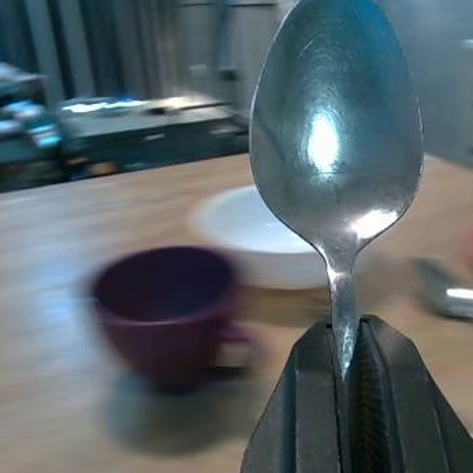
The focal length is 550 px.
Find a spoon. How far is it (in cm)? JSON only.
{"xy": [334, 142], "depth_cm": 12.2}
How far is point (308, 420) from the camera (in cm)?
7.4
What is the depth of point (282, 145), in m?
0.125
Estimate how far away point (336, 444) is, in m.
0.071
